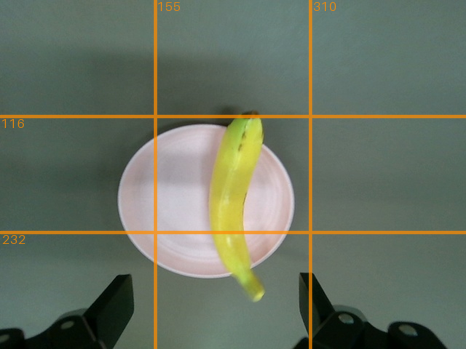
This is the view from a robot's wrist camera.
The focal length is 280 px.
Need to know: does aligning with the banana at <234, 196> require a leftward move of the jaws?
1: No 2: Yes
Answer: 1: No
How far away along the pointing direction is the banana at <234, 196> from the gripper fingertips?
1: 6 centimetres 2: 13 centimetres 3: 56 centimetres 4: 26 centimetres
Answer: 2: 13 centimetres
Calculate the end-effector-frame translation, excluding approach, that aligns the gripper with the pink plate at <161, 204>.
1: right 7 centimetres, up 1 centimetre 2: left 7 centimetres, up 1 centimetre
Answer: 2: left 7 centimetres, up 1 centimetre
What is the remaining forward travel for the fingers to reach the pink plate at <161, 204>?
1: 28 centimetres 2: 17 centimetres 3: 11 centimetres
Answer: 2: 17 centimetres
